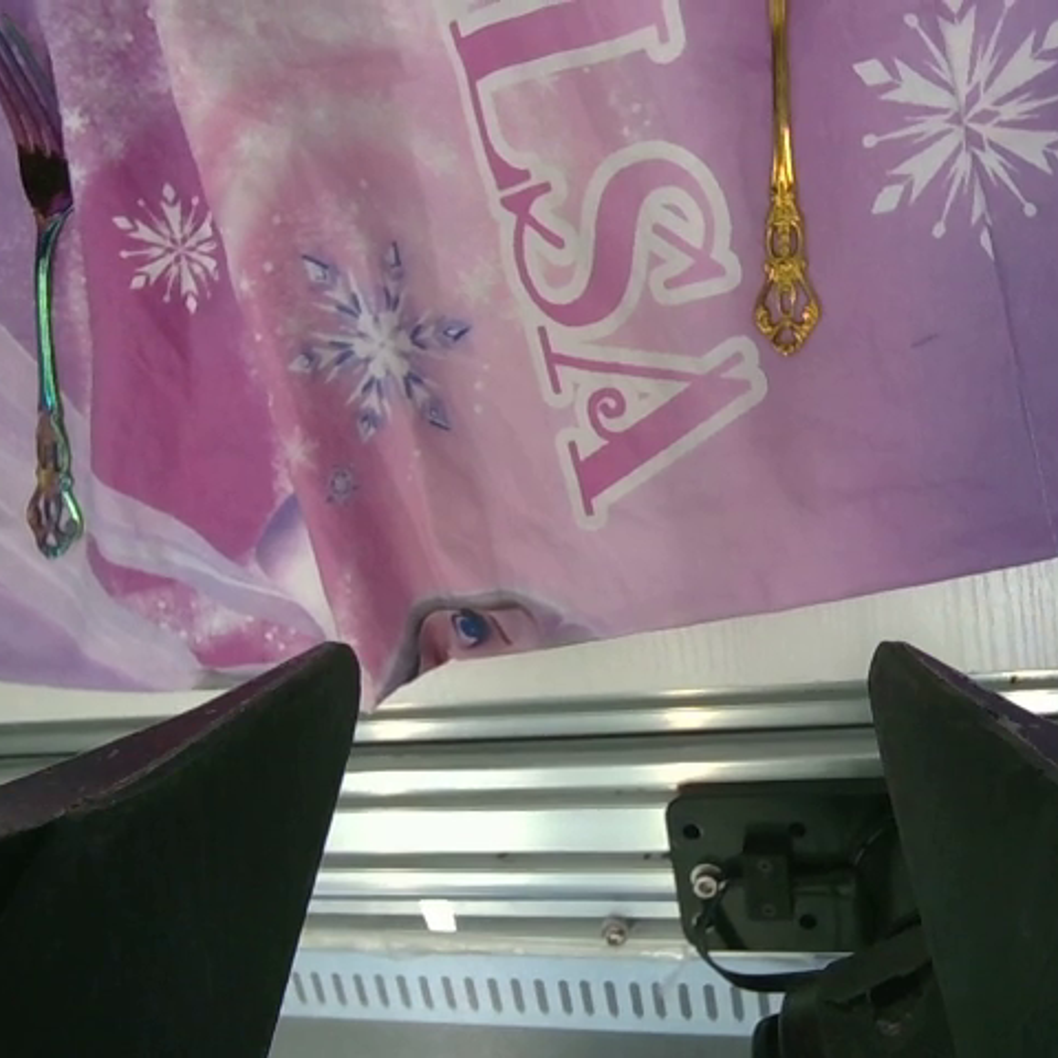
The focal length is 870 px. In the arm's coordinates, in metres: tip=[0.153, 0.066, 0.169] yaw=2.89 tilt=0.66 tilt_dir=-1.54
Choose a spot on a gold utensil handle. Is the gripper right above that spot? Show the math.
Gold utensil handle: at (781, 210)
Going straight down, the gripper lands at: (709, 492)
Offset right in the image ≈ 0.020 m
Offset up in the image ≈ 0.091 m
Image right, in the arm's axes = (cos(yaw), sin(yaw)) = (cos(2.89), sin(2.89)) = (-0.969, 0.249)
Image up, in the arm's axes = (-sin(yaw), cos(yaw)) = (-0.249, -0.969)
Move = offset right * image right + offset up * image up = 0.020 * (-0.969, 0.249) + 0.091 * (-0.249, -0.969) = (-0.042, -0.083) m
New position = tip + move = (0.153, 0.066) + (-0.042, -0.083) = (0.111, -0.017) m
Length of the move = sqrt((-0.042)^2 + (-0.083)^2) = 0.093 m
Lined up (within 0.02 m)? 0.093 >= 0.02, so no
